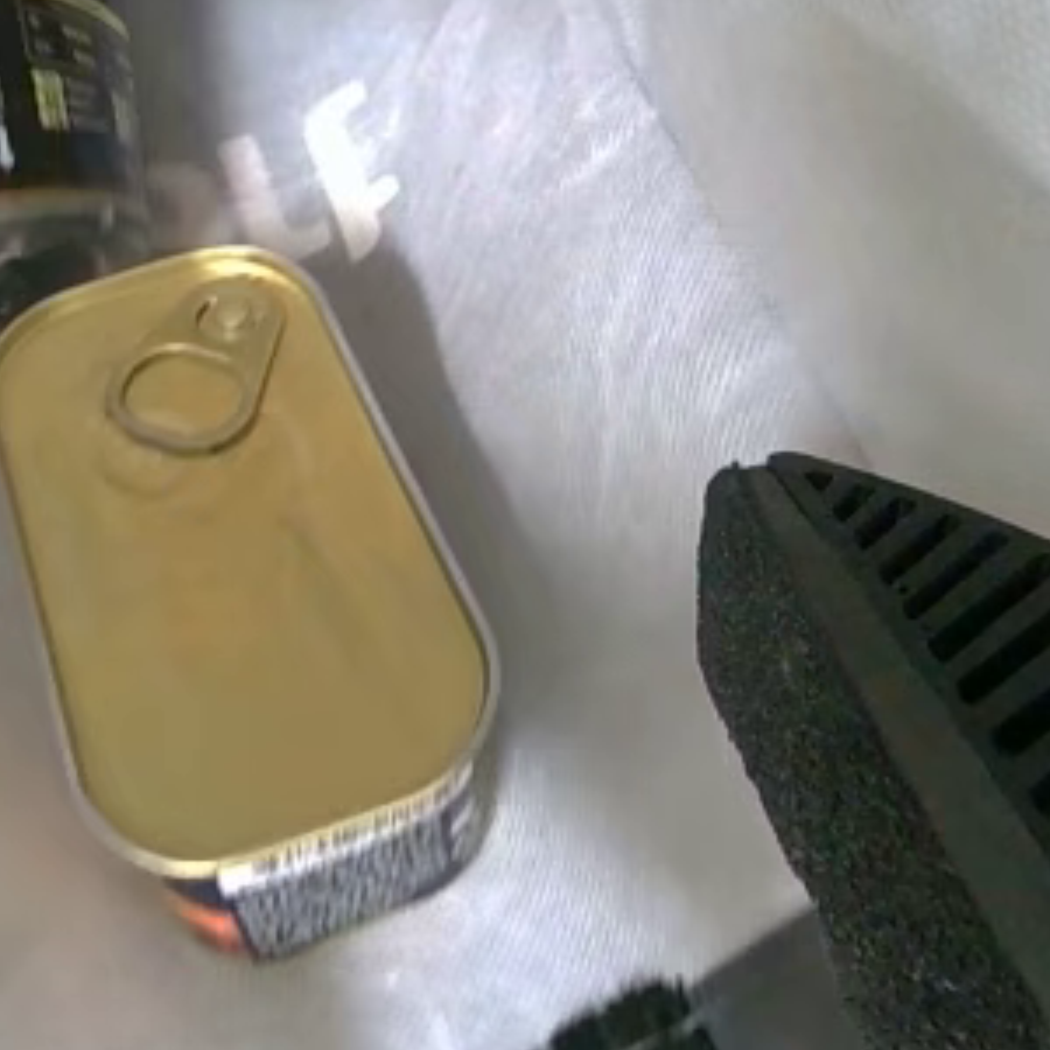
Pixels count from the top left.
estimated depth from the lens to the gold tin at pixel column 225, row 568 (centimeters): 19.7
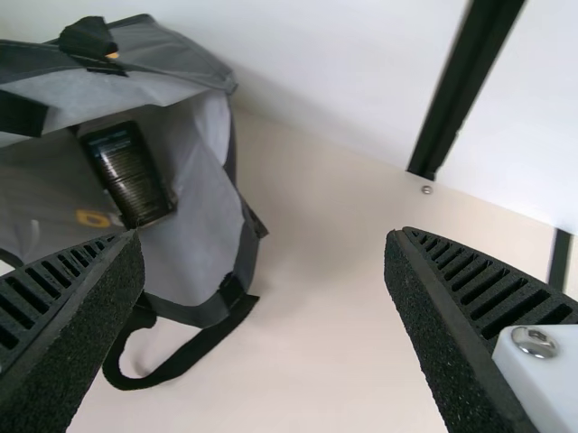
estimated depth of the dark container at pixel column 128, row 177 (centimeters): 39.4
